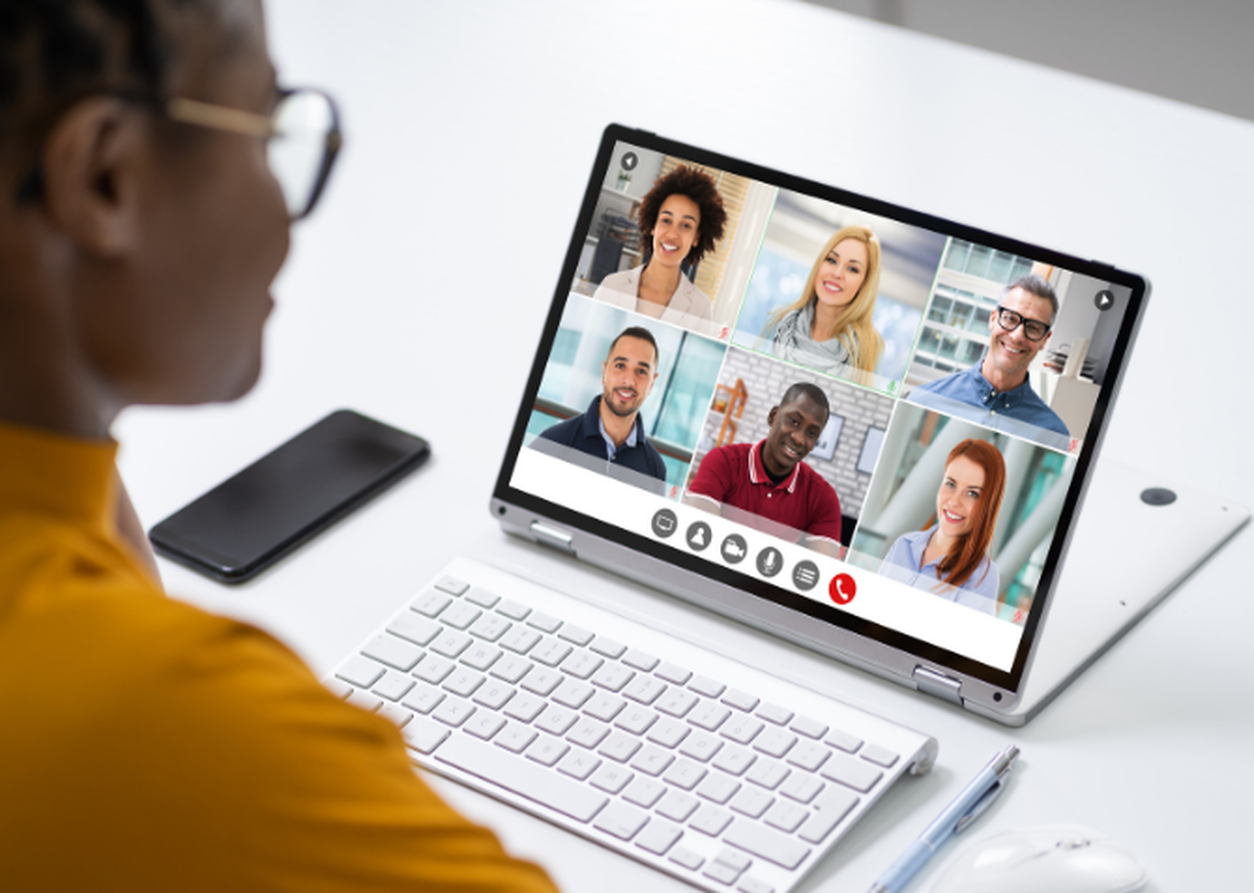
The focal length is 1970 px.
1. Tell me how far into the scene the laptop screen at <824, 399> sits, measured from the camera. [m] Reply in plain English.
Approximately 0.991 metres.
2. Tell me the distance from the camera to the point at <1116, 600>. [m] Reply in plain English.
Its depth is about 1.052 metres.
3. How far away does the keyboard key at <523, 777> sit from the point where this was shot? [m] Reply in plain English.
0.914 metres, roughly.
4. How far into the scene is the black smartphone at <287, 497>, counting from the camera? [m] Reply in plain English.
It's 1.078 metres away.
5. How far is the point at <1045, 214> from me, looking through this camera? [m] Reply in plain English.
About 1.343 metres from the camera.
